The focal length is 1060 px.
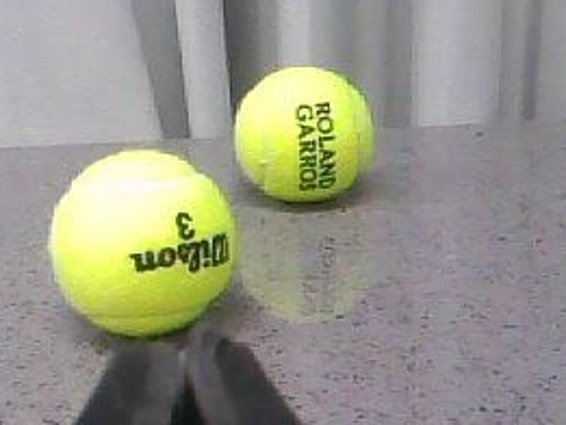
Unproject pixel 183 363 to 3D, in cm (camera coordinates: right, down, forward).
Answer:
(-1.1, 1.7, 11.8)

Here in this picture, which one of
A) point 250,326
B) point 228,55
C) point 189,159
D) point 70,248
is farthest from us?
point 228,55

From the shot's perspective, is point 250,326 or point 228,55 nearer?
point 250,326

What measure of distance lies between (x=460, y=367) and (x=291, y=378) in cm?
5.8

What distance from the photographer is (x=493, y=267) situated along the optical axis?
1.492 feet

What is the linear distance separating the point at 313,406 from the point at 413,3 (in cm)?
37.5

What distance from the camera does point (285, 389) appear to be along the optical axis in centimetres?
35.9

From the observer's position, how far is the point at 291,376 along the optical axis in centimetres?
36.8

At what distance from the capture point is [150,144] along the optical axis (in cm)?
66.3

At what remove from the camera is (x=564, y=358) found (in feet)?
1.237

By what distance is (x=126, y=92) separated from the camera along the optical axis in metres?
0.654

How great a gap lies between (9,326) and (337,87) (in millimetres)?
207

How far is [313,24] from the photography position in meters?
0.647

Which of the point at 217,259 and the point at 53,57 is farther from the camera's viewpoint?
the point at 53,57

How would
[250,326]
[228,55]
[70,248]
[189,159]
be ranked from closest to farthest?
[70,248], [250,326], [189,159], [228,55]

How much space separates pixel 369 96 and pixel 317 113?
18.2cm

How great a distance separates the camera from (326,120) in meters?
0.516

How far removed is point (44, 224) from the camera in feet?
1.730

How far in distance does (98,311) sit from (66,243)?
0.087ft

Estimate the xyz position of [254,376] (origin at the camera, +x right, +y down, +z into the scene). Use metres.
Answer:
(-0.003, 0.017, 0.111)

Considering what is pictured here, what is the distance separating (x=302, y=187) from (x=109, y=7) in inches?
7.60

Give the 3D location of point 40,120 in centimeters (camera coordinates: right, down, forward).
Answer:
(-15.3, -5.8, 66.0)

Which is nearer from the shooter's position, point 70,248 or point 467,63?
point 70,248
